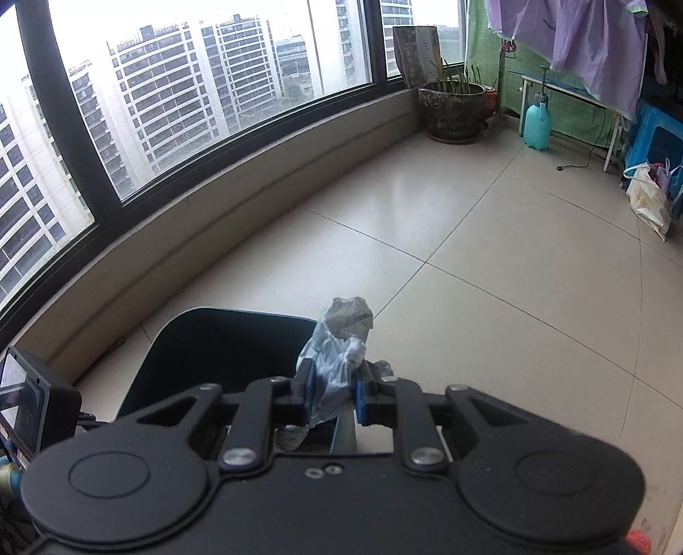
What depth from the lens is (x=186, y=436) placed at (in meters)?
0.06

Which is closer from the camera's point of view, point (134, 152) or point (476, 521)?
point (476, 521)

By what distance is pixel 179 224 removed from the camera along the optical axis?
70.8 centimetres

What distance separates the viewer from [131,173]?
0.65 meters

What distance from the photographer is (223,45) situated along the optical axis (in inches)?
25.49

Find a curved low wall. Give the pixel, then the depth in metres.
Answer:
(214, 222), 0.782 metres

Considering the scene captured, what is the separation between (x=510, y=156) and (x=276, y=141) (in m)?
0.91

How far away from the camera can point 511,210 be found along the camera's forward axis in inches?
32.01

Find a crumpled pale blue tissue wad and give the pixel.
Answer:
(342, 342)

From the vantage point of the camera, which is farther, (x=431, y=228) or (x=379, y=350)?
(x=431, y=228)

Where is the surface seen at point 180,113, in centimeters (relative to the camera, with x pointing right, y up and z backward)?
(-40.4, 47.4, -67.5)

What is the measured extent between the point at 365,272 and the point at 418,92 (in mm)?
924

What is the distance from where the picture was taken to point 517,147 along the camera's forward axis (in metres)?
1.11

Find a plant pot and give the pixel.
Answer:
[453, 107]

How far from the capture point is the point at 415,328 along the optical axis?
0.60 meters

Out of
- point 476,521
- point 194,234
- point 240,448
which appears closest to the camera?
point 476,521

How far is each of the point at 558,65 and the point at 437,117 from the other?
0.61 meters

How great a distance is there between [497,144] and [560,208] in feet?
1.60

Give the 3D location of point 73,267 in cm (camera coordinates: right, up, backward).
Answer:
(-59.8, 5.6, -54.9)

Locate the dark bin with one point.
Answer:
(222, 342)

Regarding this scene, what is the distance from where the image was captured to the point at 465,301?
0.63 m

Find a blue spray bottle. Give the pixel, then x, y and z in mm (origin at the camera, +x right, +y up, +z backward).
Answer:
(537, 124), at (884, 728, -1026)
